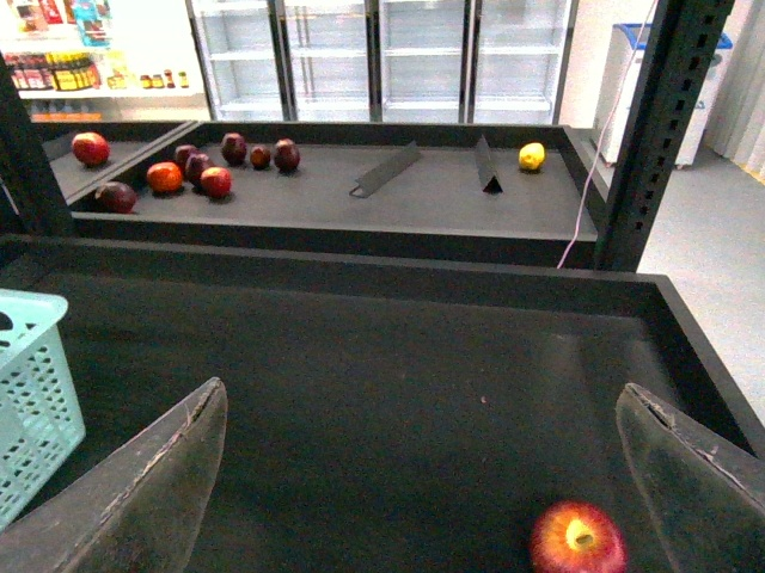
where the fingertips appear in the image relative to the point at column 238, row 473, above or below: above
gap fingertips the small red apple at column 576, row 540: 15.7in
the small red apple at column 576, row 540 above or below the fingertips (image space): below
